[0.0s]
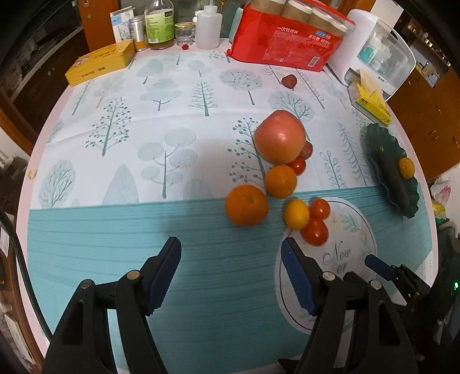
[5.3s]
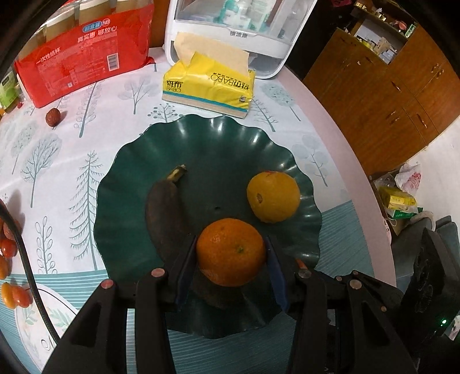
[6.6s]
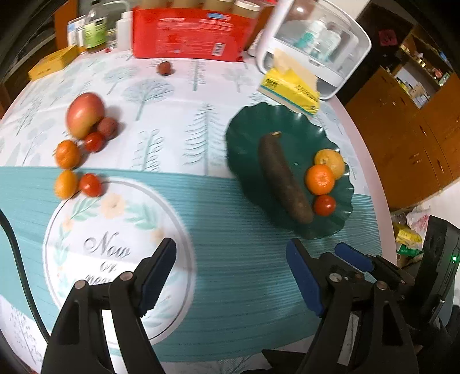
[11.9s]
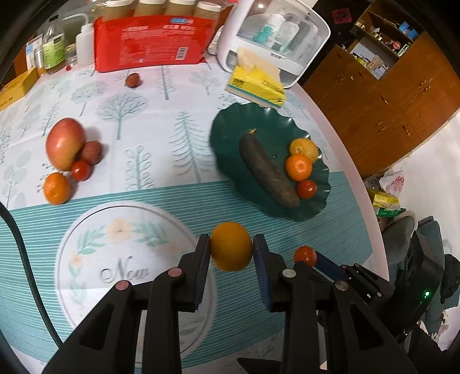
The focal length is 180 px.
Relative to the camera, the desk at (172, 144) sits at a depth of 9.8 inches.
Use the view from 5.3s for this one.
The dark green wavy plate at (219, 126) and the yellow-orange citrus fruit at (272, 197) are 4.5 inches apart.
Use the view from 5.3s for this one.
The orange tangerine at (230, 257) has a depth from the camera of 3.8 inches.
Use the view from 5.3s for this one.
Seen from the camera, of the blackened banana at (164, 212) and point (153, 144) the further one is point (153, 144).
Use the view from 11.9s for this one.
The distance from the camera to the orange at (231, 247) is 4.3 inches.
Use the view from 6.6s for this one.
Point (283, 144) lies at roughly 10.9 inches from the camera.
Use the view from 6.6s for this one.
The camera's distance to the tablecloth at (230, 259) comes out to 7.5 inches.
